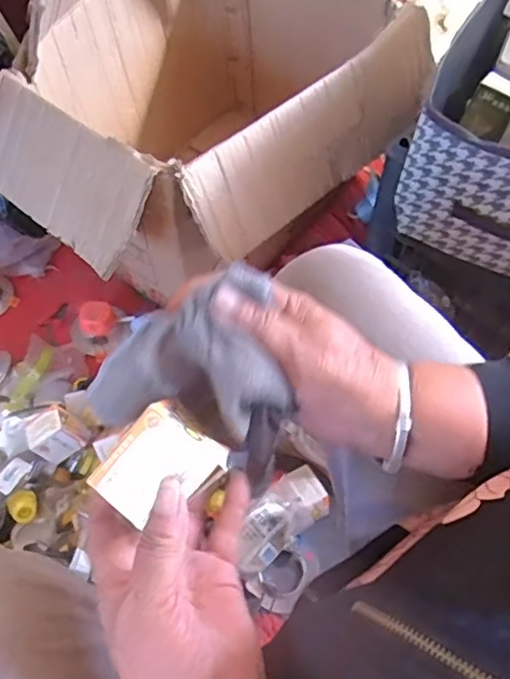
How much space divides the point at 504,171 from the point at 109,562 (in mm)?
502

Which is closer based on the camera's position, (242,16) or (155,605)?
(155,605)

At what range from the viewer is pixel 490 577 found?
9.13 inches

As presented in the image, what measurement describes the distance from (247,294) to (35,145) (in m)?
0.580

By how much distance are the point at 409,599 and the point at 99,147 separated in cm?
64.2

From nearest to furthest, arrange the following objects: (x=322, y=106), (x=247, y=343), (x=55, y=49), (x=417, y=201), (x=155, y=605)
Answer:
(x=155, y=605)
(x=247, y=343)
(x=417, y=201)
(x=322, y=106)
(x=55, y=49)

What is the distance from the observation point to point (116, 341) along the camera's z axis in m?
0.975

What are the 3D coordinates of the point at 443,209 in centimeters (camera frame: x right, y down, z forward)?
(20.7, -14.4, 69.2)

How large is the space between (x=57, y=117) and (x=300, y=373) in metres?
0.593

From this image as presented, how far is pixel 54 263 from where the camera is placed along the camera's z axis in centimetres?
109.0

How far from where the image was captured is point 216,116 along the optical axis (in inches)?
48.46

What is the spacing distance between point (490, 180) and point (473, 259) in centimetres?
13.3

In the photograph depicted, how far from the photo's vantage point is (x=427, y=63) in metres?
0.928

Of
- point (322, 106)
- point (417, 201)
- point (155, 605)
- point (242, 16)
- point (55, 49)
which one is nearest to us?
point (155, 605)

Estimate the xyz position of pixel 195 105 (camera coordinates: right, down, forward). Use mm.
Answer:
(-118, -461, 1203)

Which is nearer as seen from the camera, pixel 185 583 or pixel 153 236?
pixel 185 583

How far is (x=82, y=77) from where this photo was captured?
3.239ft

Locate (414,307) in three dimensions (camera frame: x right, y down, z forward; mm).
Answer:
(119, -24, 465)

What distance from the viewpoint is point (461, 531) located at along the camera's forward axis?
0.901 feet

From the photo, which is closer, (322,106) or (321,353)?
(321,353)

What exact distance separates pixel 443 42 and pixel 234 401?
1370mm

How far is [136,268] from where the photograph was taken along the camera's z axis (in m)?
0.942

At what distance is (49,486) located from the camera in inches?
32.69
